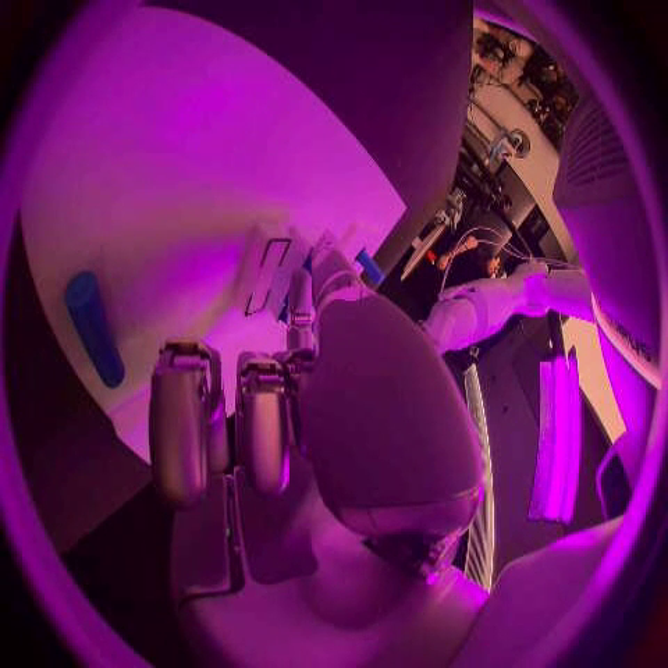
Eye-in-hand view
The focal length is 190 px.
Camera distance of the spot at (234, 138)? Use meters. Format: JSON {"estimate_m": 0.056}
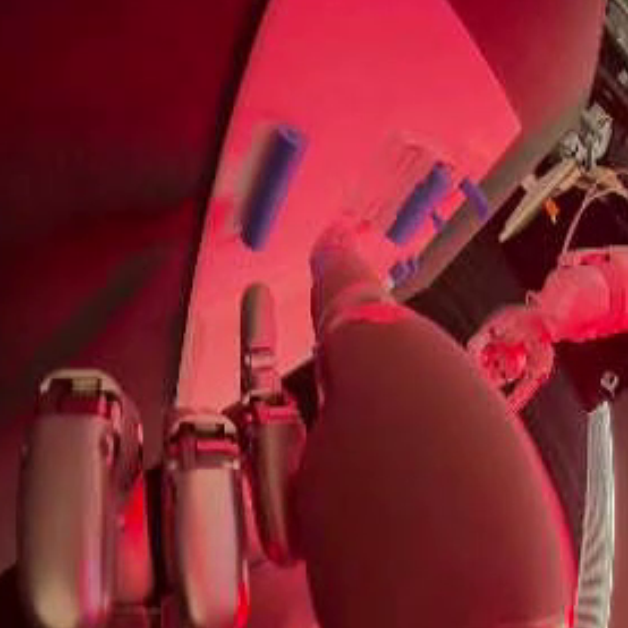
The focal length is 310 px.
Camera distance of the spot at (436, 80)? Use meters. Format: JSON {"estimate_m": 0.164}
